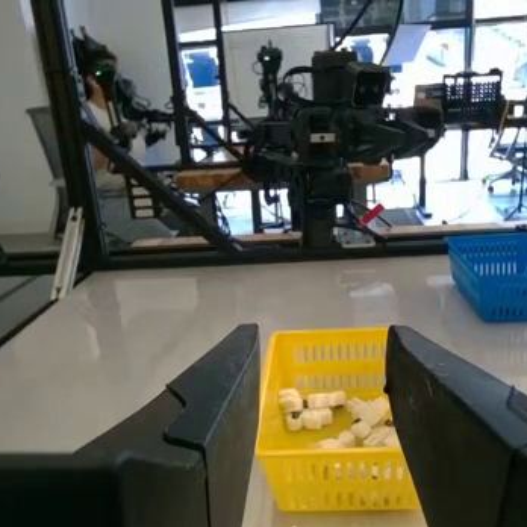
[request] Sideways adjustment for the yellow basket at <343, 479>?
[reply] right by 2.3 cm
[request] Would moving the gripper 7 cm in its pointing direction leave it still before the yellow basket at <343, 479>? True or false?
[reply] true
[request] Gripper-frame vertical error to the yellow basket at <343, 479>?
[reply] down by 16.7 cm
